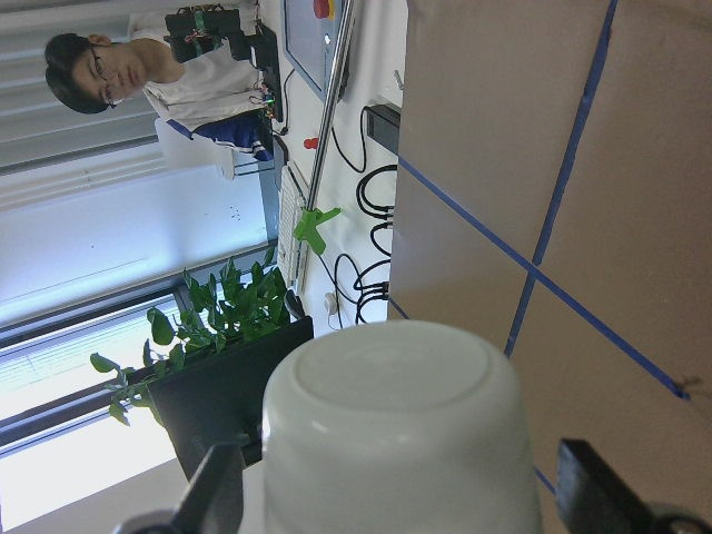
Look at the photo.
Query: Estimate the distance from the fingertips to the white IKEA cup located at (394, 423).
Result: 2.0 inches.
